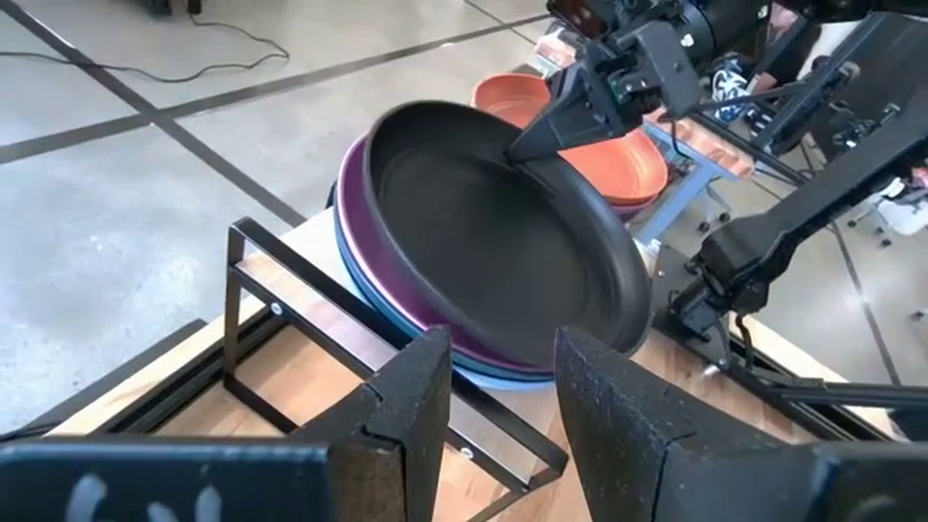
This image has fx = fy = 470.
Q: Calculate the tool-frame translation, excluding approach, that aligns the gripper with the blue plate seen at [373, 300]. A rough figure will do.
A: Move 0.06 m to the left and 0.04 m down.
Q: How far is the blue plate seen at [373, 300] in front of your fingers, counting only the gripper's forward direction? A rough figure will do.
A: Around 0.11 m forward.
